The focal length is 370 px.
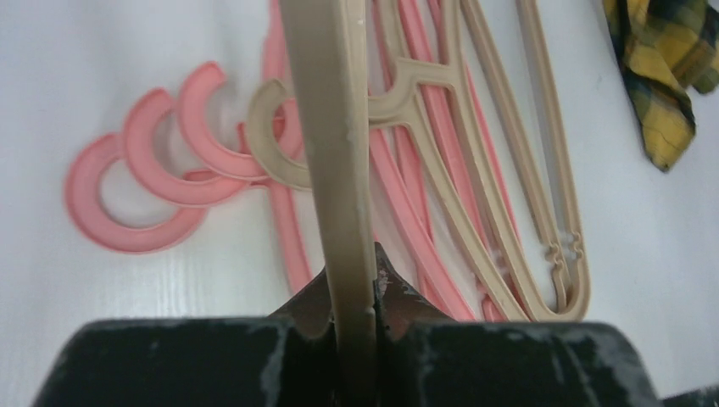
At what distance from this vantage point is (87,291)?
20.8cm

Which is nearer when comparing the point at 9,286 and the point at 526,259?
the point at 9,286

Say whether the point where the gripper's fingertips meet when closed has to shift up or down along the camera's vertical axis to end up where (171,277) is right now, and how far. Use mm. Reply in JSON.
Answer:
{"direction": "down", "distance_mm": 26}

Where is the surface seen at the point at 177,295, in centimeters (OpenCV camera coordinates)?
(-11.4, 5.5, 22.2)

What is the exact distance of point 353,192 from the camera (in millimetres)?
65

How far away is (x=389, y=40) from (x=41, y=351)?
0.948ft

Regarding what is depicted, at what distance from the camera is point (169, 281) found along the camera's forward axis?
221 millimetres

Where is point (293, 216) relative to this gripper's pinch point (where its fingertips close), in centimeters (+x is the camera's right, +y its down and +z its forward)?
(-4.6, -1.0, 9.9)

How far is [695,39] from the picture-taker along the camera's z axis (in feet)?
1.269

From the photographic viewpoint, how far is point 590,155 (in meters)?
0.349

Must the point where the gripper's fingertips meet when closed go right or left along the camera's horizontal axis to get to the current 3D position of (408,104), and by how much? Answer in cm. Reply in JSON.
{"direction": "right", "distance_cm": 3.2}

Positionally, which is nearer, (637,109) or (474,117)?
(474,117)

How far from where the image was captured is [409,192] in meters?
0.268

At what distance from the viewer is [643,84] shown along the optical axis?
1.220 ft

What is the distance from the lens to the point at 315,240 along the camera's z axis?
25.3 centimetres

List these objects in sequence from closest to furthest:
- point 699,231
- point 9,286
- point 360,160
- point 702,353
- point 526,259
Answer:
1. point 360,160
2. point 9,286
3. point 526,259
4. point 702,353
5. point 699,231

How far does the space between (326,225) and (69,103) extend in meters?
0.237

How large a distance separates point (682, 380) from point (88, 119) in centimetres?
53.1

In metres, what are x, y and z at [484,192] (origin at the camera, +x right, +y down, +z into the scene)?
(0.090, -0.009, 0.276)

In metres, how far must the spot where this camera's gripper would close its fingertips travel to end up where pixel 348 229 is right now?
0.082

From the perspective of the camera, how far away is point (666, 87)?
0.376 meters

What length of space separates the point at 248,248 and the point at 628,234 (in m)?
0.348

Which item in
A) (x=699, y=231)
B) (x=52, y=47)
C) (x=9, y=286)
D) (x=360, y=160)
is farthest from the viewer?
(x=699, y=231)

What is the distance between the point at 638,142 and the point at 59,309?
19.60 inches

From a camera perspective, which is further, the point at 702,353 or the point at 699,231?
the point at 699,231

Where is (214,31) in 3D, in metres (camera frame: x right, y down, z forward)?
(-0.105, -0.120, 0.253)

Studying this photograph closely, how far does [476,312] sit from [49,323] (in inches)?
10.71
